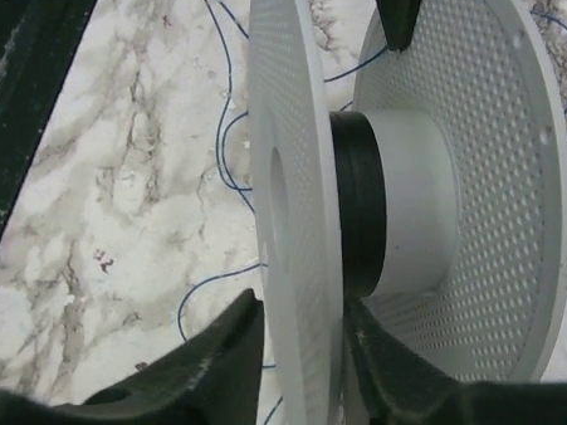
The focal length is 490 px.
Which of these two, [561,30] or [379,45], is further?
[561,30]

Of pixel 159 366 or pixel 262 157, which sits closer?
pixel 159 366

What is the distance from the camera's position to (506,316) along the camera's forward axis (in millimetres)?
158

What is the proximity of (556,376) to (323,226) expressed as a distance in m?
0.213

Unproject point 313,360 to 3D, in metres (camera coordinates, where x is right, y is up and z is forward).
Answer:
(0.010, -0.047, 0.156)

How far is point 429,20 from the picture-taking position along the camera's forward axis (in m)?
0.195

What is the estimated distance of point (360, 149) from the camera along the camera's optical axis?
0.614ft

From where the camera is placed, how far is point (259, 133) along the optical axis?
233 millimetres

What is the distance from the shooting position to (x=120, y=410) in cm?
6.4

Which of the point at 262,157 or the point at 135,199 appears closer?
the point at 262,157

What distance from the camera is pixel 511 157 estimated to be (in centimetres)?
15.1

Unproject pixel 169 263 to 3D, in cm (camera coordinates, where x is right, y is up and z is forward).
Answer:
(-7.8, -3.5, 34.4)

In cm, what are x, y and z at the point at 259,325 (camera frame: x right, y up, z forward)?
(-0.7, -3.2, 13.7)

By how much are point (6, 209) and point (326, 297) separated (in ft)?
1.135

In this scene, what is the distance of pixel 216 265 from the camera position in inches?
13.22

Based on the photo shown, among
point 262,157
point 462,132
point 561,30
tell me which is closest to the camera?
point 462,132

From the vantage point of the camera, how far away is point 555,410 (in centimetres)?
3.1

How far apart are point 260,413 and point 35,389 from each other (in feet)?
0.504

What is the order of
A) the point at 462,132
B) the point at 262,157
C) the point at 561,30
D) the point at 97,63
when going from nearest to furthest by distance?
the point at 462,132, the point at 262,157, the point at 561,30, the point at 97,63

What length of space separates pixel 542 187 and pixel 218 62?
32.0 centimetres

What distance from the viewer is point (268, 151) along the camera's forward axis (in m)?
0.217

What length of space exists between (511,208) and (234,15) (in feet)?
1.110

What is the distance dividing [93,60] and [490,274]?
1.285 ft
